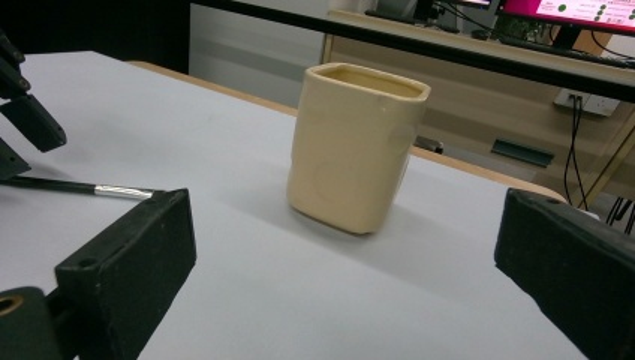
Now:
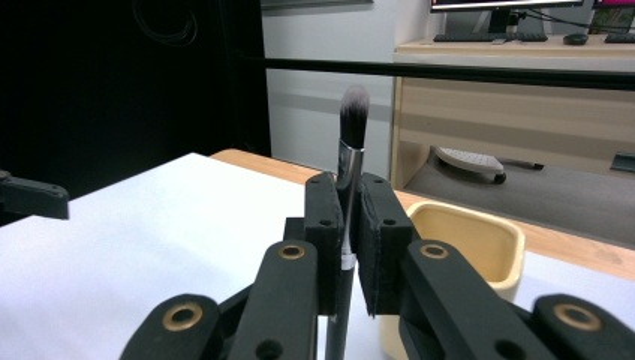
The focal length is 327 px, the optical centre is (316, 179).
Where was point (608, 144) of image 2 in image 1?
[491, 129]
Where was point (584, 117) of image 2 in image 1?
[478, 103]
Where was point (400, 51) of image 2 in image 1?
[333, 15]
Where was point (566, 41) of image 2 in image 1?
[473, 35]
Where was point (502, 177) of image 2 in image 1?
hidden
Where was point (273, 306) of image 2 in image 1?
on the gripper
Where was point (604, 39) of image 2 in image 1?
[500, 41]
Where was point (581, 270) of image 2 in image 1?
[465, 174]
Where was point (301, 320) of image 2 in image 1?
on the gripper
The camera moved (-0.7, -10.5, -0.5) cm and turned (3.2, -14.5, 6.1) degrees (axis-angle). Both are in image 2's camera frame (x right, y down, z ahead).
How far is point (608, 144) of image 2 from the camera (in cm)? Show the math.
Match in image 1: (491, 129)
Lens distortion: small
Without the rotation = (491, 129) rotated by (-3.2, 14.5, -6.1) degrees = (607, 113)
Parallax in y = 113 − 144 = -31 px
Pixels from centre = 113 − 179 = -66 px
Depth = (focal length × move down − pixels from centre × move ahead) / parallax = (327 × (-10.5) − (-66) × (-0.5)) / (-31) = (-3433.5 − 33) / (-31) = -3466.5 / (-31) = 111.8 cm
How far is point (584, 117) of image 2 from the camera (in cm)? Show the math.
Match in image 1: (478, 103)
Lens distortion: small
Without the rotation = (478, 103) rotated by (-3.2, 14.5, -6.1) degrees = (585, 86)
Parallax in y = 86 − 117 = -31 px
Pixels from centre = 86 − 179 = -93 px
Depth = (focal length × move down − pixels from centre × move ahead) / parallax = (327 × (-10.5) − (-93) × (-0.5)) / (-31) = (-3433.5 − 46.5) / (-31) = -3480 / (-31) = 112.3 cm
